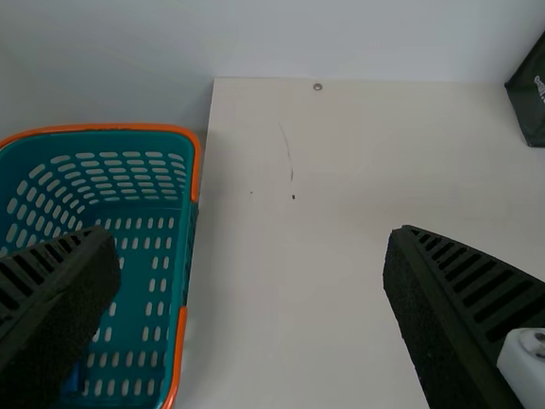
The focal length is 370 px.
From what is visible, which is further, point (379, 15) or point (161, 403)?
point (379, 15)

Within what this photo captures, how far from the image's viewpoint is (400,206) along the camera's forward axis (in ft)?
1.623

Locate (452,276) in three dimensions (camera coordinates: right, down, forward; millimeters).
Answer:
(45, 18, 91)

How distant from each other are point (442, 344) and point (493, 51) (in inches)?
24.20

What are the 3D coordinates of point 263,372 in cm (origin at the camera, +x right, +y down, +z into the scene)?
(-1.0, 18.4, 40.1)

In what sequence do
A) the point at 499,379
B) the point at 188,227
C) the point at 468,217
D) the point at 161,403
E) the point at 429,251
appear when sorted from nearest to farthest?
the point at 499,379 < the point at 429,251 < the point at 161,403 < the point at 188,227 < the point at 468,217

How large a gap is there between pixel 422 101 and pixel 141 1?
43.7 cm

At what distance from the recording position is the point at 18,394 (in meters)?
0.071

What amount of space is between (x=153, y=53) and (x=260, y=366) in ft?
1.536

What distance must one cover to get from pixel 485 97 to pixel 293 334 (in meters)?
0.482

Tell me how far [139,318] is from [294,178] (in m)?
0.318

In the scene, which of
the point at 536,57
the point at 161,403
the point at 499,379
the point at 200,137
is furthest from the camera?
the point at 200,137

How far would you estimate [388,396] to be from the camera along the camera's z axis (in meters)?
0.390

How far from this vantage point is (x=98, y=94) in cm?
63.6

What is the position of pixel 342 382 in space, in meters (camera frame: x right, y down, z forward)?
(0.076, 0.192, 0.397)

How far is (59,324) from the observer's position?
0.084m

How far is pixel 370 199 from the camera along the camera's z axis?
49.9 centimetres

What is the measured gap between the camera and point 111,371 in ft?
1.732

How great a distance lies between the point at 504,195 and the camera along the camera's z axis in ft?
1.652

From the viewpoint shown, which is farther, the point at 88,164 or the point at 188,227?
the point at 88,164

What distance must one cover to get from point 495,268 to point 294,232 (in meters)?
0.392

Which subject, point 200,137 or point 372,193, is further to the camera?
point 200,137

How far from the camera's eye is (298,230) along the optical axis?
47.9 centimetres
